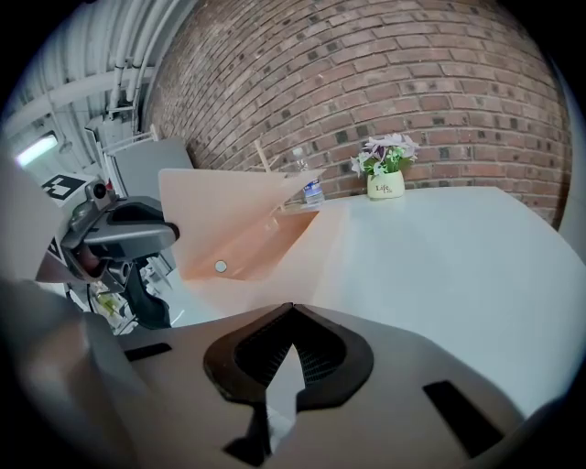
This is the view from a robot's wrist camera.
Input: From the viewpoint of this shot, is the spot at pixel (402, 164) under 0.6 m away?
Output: Yes.
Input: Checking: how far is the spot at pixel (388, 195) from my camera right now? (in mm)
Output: Approximately 373 mm.
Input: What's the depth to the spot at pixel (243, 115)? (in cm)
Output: Approximately 53.6 cm.
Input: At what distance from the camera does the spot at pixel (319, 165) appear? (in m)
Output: Approximately 0.531 m.
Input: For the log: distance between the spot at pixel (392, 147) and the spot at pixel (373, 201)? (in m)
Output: Approximately 0.173 m.
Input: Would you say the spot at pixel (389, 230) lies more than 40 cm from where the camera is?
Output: No.
